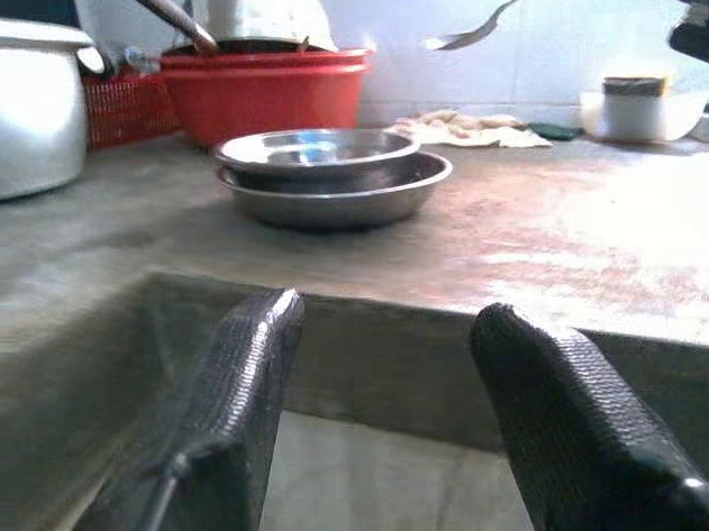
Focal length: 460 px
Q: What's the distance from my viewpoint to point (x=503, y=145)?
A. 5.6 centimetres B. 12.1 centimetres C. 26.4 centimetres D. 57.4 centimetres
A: D
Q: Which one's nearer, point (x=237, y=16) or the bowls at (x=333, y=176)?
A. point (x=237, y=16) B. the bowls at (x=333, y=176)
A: B
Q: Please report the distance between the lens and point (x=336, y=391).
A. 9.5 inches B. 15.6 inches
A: A
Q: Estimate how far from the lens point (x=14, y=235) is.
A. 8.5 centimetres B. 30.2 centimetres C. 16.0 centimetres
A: B
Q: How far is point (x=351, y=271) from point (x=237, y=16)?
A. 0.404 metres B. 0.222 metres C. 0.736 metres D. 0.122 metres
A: A
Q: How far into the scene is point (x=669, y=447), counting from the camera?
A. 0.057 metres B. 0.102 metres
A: A
